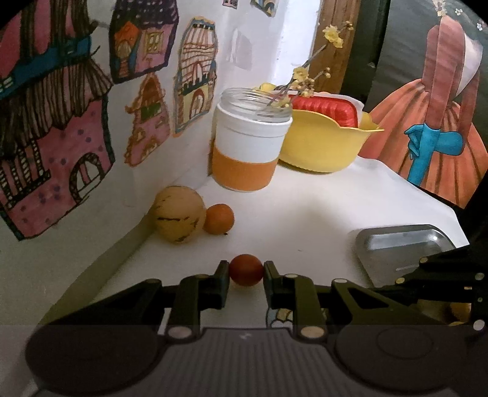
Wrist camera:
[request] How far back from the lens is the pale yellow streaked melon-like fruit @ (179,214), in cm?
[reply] Approximately 17.1 centimeters.
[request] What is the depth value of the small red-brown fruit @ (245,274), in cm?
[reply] Approximately 15.3 centimeters.
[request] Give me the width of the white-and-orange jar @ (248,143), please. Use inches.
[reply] Approximately 3.0 inches.
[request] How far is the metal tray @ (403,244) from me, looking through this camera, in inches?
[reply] Approximately 9.5 inches.
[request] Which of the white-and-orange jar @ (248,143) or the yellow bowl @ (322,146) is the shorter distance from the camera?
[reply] The white-and-orange jar.
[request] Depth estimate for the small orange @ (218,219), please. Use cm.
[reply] Approximately 20.0 centimeters.
